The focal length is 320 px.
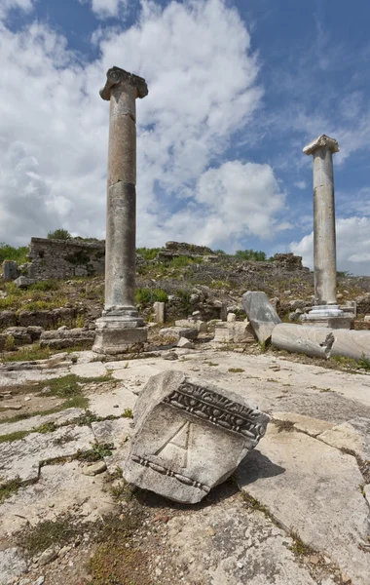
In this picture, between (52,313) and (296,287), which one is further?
(296,287)

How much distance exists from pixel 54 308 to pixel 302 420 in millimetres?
9552

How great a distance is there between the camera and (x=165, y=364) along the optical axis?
547cm

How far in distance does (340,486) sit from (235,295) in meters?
14.1

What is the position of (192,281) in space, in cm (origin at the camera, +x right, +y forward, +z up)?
(39, 1678, 59)

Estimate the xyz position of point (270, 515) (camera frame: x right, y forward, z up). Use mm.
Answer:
(392, 1464, -1024)

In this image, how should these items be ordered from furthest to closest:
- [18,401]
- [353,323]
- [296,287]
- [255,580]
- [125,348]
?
1. [296,287]
2. [353,323]
3. [125,348]
4. [18,401]
5. [255,580]

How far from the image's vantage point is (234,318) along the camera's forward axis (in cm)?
1195

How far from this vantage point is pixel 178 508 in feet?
5.23

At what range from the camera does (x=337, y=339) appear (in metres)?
5.44

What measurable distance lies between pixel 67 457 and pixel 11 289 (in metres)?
13.6

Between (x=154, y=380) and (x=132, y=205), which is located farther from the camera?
(x=132, y=205)

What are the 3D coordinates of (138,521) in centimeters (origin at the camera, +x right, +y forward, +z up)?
(-22, 152, -109)

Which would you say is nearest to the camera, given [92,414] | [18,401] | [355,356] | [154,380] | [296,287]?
[154,380]

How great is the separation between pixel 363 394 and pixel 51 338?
631cm

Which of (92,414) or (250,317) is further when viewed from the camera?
(250,317)

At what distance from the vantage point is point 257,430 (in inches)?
69.0

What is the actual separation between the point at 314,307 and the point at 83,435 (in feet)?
22.7

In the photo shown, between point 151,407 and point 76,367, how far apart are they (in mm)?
4027

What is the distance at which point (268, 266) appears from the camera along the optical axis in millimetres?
23172

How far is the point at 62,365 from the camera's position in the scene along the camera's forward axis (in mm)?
5590

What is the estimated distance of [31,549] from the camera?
1.37 metres

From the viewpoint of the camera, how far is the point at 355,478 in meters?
1.70
